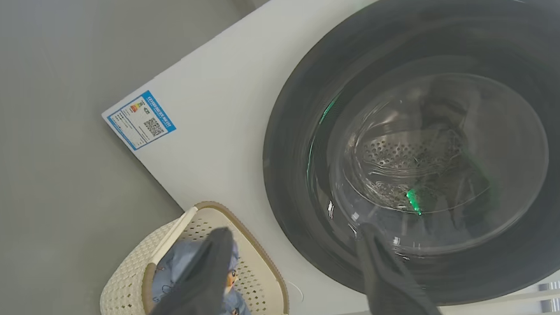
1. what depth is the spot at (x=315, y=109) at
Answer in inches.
15.7
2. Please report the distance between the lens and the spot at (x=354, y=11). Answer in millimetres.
354
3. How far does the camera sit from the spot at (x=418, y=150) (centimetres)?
46.6
